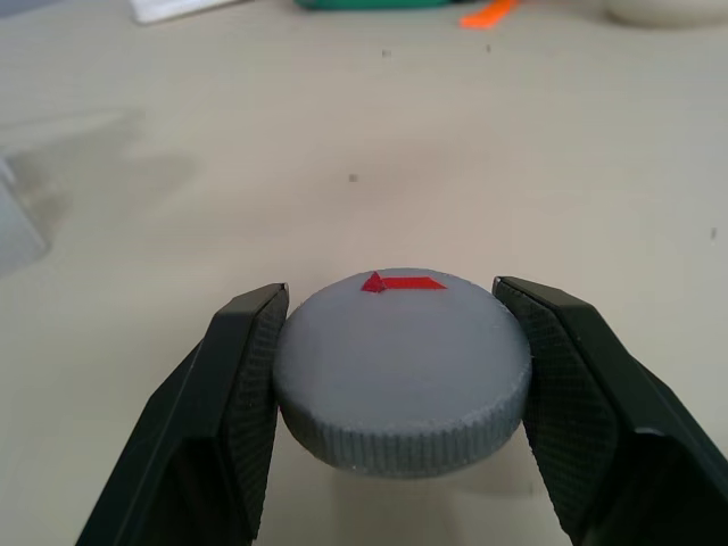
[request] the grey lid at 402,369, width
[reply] 44 millimetres
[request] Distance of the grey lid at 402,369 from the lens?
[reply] 74 millimetres
